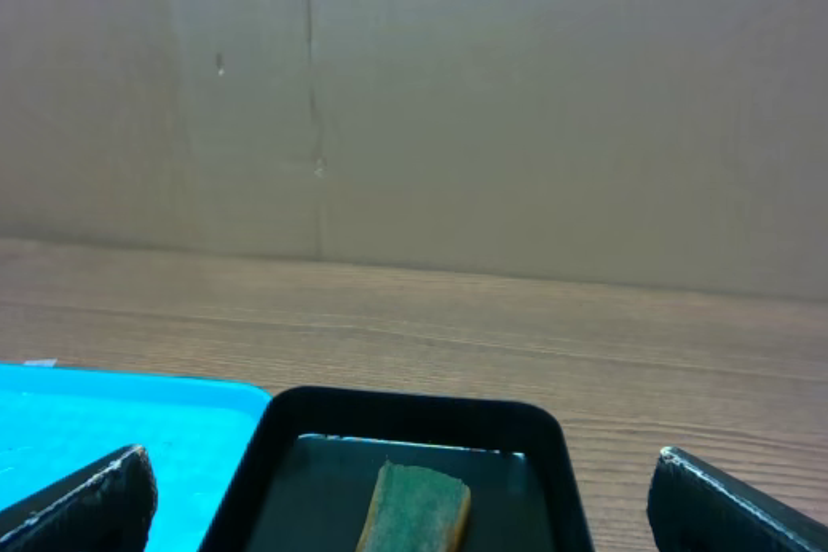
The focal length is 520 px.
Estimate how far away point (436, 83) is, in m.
0.552
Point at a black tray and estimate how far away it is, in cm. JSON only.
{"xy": [287, 520], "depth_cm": 29.9}
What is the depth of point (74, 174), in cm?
65.3
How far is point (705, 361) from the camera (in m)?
0.474
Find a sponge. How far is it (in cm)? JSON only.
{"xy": [420, 508], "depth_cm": 27.9}
